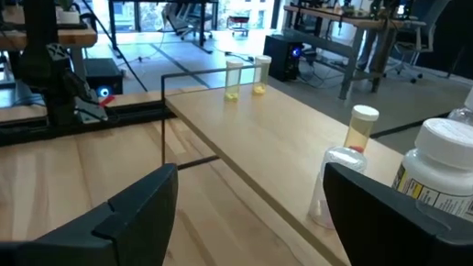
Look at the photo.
If only the gripper can be moved, which way, right or left, should it go in the camera image to line up with the white cap at [458, 145]?
=> right
Suppose the picture were reflected as in a mirror. Where would the gripper sit relative to the white bottle at [438, 177], left or right?
=> right
